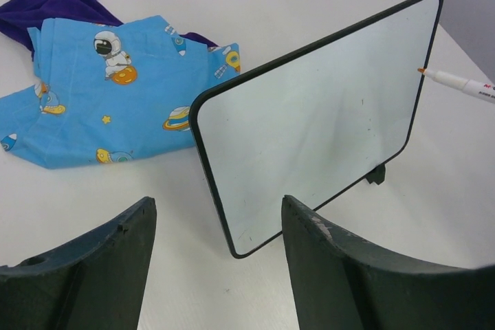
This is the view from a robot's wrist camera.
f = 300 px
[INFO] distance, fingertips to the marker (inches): 7.8
